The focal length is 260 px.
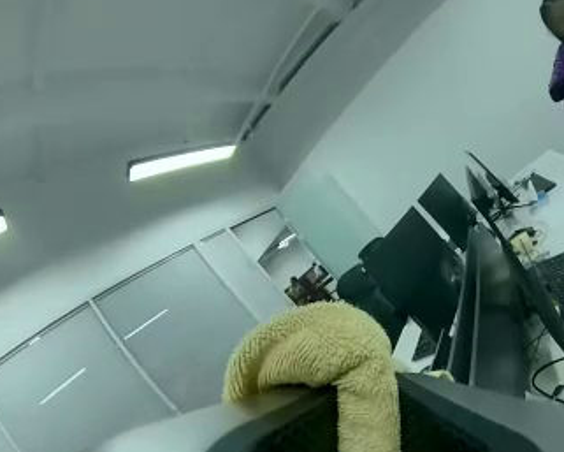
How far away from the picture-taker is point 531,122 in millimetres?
1868

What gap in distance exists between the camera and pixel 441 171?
263.0 cm

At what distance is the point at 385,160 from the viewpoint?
3.028m

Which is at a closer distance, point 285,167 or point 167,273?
point 167,273

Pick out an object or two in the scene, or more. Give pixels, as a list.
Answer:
- cloth (318, 352)

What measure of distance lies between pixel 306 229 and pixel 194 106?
217.9cm

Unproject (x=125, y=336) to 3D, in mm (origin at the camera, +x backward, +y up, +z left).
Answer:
(-2139, -906, 1387)

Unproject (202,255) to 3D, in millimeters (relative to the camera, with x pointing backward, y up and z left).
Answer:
(-2975, -319, 875)

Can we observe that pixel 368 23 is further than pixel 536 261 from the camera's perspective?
Yes

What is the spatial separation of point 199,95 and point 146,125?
2.195 feet

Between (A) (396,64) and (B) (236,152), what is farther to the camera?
(B) (236,152)

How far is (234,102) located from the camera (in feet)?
11.475

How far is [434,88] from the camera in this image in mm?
2434

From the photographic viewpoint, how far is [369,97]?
2.939 metres

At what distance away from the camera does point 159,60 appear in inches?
90.89

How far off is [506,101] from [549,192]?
5.828 feet

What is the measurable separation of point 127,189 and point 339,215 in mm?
2611

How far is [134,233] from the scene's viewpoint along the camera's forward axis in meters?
2.739
